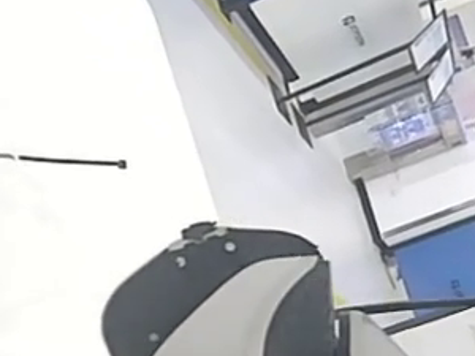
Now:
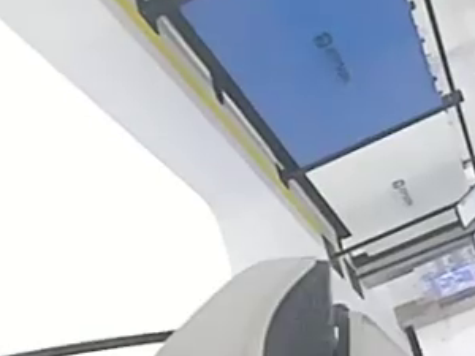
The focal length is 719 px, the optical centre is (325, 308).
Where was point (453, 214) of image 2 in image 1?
[406, 56]
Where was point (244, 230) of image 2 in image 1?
[187, 57]
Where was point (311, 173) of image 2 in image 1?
[254, 4]
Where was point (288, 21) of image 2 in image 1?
out of view
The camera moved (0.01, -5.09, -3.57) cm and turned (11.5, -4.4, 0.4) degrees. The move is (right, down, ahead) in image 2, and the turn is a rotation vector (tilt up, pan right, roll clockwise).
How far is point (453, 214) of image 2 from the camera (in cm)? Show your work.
Match in image 1: (406, 56)
Lens distortion: small
Corrected for the turn = (406, 56) rotated by (-11.5, 4.4, -0.4) degrees = (456, 207)
Parallax in y = 207 - 214 = -7 px, too small to triangulate
Depth ≈ 365.8 cm
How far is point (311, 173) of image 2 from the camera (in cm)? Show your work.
Match in image 1: (254, 4)
Lens distortion: small
Corrected for the turn = (254, 4) rotated by (-11.5, 4.4, -0.4) degrees = (311, 164)
Parallax in y = 164 - 173 = -9 px, too small to triangulate
Depth ≈ 318.5 cm
